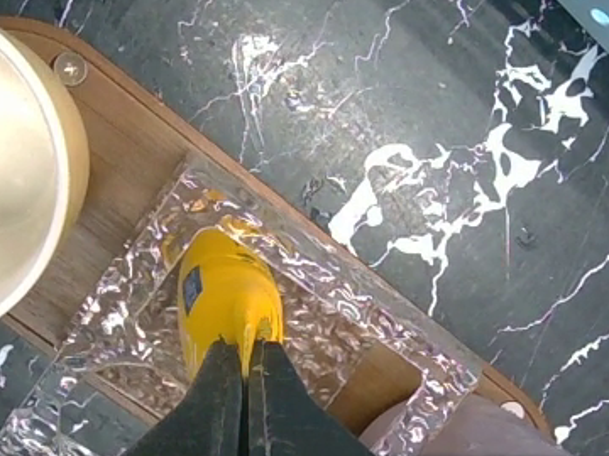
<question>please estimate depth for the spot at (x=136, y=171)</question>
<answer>It's roughly 0.263 meters from the lens.</answer>
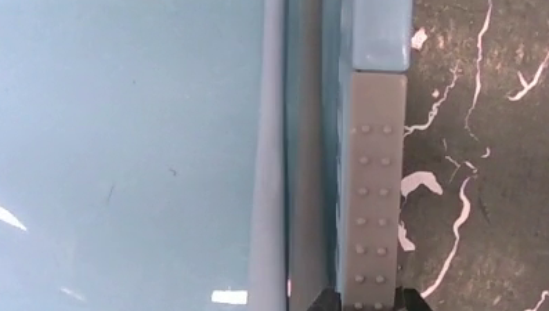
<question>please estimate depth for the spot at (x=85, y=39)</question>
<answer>It's roughly 0.206 meters from the lens.</answer>
